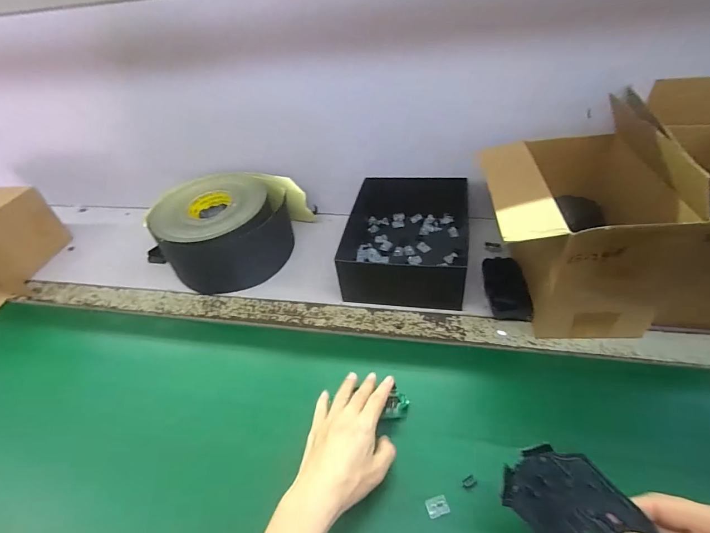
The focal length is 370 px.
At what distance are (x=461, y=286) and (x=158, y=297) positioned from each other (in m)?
0.502

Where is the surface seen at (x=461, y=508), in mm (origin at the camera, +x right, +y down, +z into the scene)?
(105, 238, 358)

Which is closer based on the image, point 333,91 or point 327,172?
point 333,91

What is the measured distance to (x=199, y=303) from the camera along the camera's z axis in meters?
0.614

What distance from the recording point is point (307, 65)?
26.36 inches

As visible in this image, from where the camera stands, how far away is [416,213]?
2.440 feet

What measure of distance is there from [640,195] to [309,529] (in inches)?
23.69

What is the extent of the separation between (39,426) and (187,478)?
0.670ft

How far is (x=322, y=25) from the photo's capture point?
603mm

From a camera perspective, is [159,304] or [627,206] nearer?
[627,206]

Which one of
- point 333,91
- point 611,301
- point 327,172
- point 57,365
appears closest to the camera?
point 611,301

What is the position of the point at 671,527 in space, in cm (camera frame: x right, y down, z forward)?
(22.0, 18.1, 25.0)

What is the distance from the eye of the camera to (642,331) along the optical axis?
0.487 metres

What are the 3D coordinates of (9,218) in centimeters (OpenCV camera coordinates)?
(-64.0, -8.9, 70.2)

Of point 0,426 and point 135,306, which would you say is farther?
point 135,306

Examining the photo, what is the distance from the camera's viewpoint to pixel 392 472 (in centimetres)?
40.7

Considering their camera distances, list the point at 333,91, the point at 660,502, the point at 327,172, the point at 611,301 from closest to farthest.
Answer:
the point at 660,502, the point at 611,301, the point at 333,91, the point at 327,172

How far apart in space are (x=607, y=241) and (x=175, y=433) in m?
0.563

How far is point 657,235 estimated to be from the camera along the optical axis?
0.365 m

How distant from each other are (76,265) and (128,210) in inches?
7.68

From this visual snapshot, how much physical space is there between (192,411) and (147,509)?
4.53 inches

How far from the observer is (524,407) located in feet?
1.535

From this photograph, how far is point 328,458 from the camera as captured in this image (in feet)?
1.111
